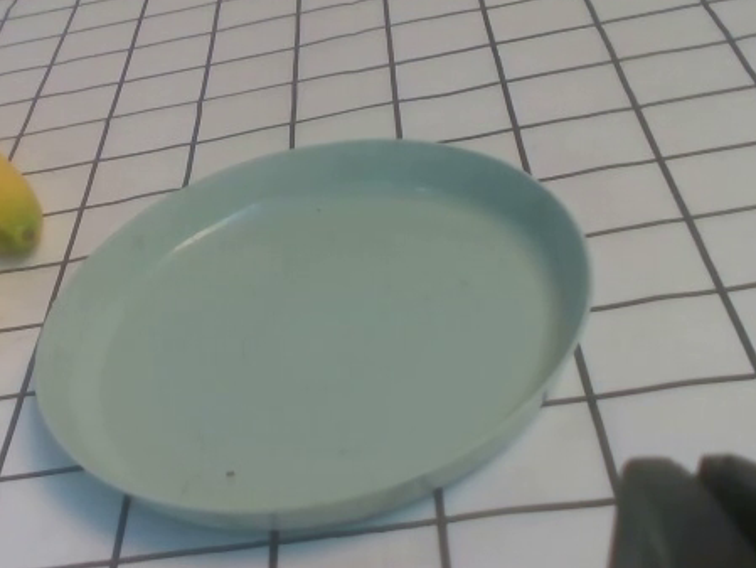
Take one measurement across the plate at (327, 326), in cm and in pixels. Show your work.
Real size ≈ 17.9 cm
Opposite edges: (41, 405), (588, 268)
Apparent size = √((588 - 41)² + (405 - 268)²) = 564 px
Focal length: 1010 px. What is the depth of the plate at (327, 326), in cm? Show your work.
Depth = focal length × real size / apparent size = 1010 × 17.9 / 564 = 32.1 cm
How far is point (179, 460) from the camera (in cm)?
31.0
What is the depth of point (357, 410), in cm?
31.0
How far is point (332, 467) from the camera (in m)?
0.295
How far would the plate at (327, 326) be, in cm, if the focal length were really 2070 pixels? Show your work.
Depth = focal length × real size / apparent size = 2070 × 17.9 / 564 = 65.7 cm
